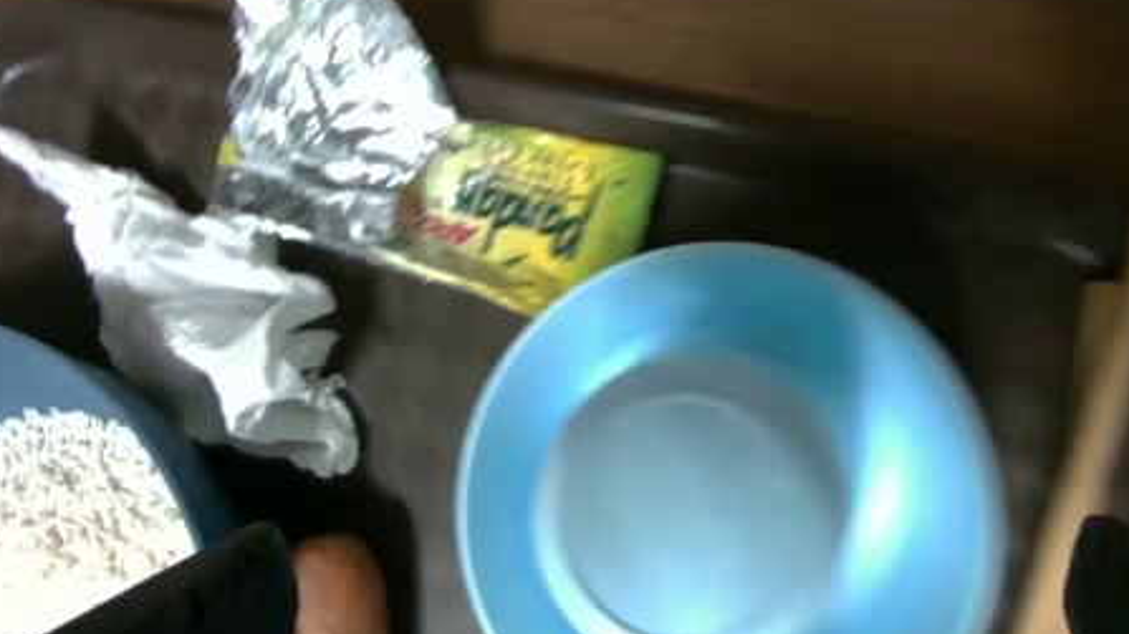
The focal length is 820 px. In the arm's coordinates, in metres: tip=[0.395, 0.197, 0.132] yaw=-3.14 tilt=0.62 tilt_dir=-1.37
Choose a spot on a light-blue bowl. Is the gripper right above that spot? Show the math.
Light-blue bowl: at (733, 519)
Where the gripper would land: (700, 542)
Gap right in the picture ≈ 0.006 m
Gap up in the picture ≈ 0.004 m
Picture right, in the arm's axes = (cos(yaw), sin(yaw)) = (cos(-3.14), sin(-3.14)) = (-1.000, -0.002)
Picture up, in the arm's axes = (-sin(yaw), cos(yaw)) = (0.002, -1.000)
Move = gap right × picture right + gap up × picture up = 0.006 × (-1.000, -0.002) + 0.004 × (0.002, -1.000) = (-0.006, -0.004) m
Goal = tip + move = (0.395, 0.197) + (-0.006, -0.004) = (0.389, 0.193) m
Length of the move = √((-0.006)² + (-0.004)²) = 0.007 m
Lined up (within 0.02 m)? 0.007 < 0.02, so yes
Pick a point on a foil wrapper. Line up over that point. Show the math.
Foil wrapper: at (342, 104)
Where the gripper would land: (700, 542)
Gap right in the picture ≈ -0.109 m
Gap up in the picture ≈ 0.111 m
Picture right, in the arm's axes = (cos(yaw), sin(yaw)) = (cos(-3.14), sin(-3.14)) = (-1.000, -0.002)
Picture up, in the arm's axes = (-sin(yaw), cos(yaw)) = (0.002, -1.000)
Move = gap right × picture right + gap up × picture up = -0.109 × (-1.000, -0.002) + 0.111 × (0.002, -1.000) = (0.109, -0.111) m
Goal = tip + move = (0.395, 0.197) + (0.109, -0.111) = (0.504, 0.086) m
Length of the move = √(0.109² + (-0.111)²) = 0.156 m
Lined up before the move (within 0.02 m)? 0.156 ≥ 0.02, so no
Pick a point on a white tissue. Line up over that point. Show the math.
White tissue: at (205, 309)
Where the gripper would land: (700, 542)
Gap right in the picture ≈ -0.147 m
Gap up in the picture ≈ 0.052 m
Picture right, in the arm's axes = (cos(yaw), sin(yaw)) = (cos(-3.14), sin(-3.14)) = (-1.000, -0.002)
Picture up, in the arm's axes = (-sin(yaw), cos(yaw)) = (0.002, -1.000)
Move = gap right × picture right + gap up × picture up = -0.147 × (-1.000, -0.002) + 0.052 × (0.002, -1.000) = (0.147, -0.052) m
Goal = tip + move = (0.395, 0.197) + (0.147, -0.052) = (0.542, 0.145) m
Length of the move = √(0.147² + (-0.052)²) = 0.156 m
Lined up before the move (within 0.02 m)? 0.156 ≥ 0.02, so no
